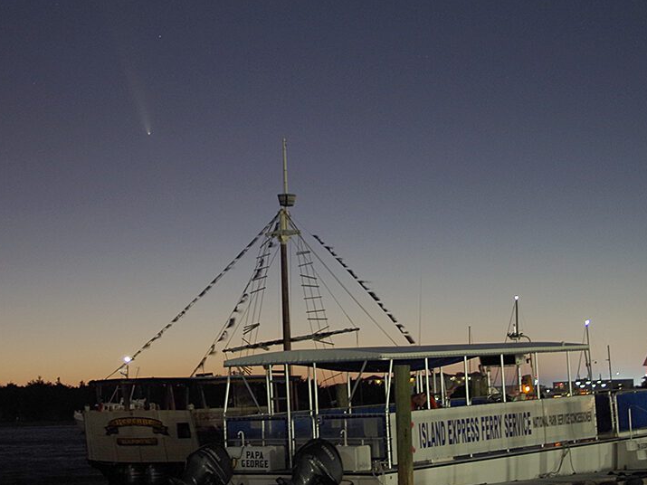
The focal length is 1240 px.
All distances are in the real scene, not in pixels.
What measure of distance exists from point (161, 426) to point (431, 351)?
12474mm

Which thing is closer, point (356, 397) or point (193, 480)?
point (193, 480)

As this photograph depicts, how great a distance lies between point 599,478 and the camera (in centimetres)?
2459

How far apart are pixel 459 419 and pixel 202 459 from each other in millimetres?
4927

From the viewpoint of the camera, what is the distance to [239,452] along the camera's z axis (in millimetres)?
23828

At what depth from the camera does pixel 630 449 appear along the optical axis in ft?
89.3

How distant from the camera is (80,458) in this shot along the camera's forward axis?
71.5m

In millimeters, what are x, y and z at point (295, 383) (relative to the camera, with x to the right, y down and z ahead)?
(-808, 4055, 35670)

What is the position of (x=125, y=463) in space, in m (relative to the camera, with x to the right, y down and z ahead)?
(-5.45, 6.09, 34.08)

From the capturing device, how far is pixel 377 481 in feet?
71.6

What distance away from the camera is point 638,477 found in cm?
2465

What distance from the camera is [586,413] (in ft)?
87.7

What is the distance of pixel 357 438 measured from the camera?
22.5m

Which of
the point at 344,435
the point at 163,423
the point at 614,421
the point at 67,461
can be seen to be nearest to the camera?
the point at 344,435

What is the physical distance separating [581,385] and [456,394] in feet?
25.5

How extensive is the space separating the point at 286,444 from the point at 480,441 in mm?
3792

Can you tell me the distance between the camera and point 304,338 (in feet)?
121

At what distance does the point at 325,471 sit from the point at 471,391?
26.5 ft

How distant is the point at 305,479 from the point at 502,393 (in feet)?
18.0

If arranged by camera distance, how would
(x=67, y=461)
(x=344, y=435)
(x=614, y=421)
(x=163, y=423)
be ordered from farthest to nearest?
(x=67, y=461) → (x=163, y=423) → (x=614, y=421) → (x=344, y=435)

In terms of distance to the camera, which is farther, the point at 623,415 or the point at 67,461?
the point at 67,461

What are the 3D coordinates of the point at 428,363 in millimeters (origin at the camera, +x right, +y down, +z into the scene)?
(2069, 2381, 24377)
